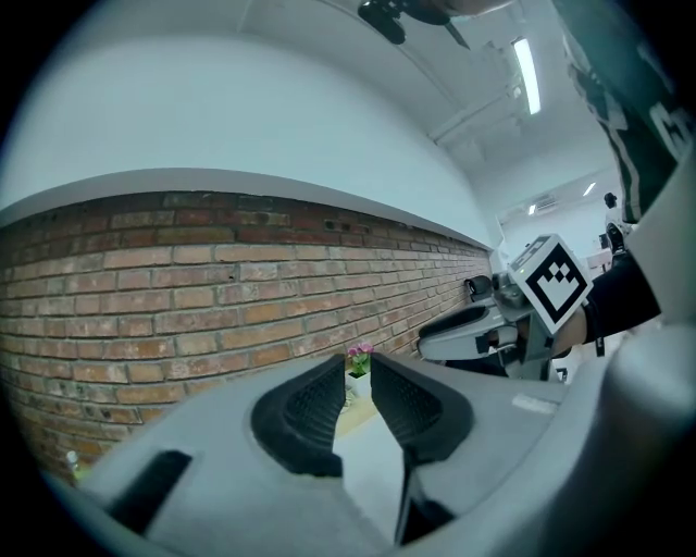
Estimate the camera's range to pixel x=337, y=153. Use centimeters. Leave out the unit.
51.9
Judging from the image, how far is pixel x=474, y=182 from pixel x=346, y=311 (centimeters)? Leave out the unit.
365.5
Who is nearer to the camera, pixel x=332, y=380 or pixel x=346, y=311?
pixel x=332, y=380
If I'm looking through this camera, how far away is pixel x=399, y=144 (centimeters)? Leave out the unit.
88.1
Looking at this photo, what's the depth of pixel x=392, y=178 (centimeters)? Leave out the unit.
69.5
